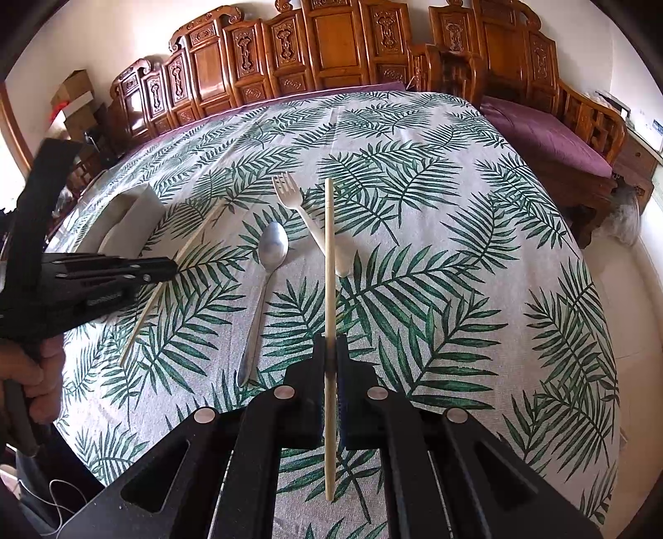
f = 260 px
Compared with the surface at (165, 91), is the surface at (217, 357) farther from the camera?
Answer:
nope
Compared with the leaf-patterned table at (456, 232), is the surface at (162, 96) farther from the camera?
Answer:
yep
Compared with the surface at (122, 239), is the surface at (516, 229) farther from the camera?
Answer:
nope
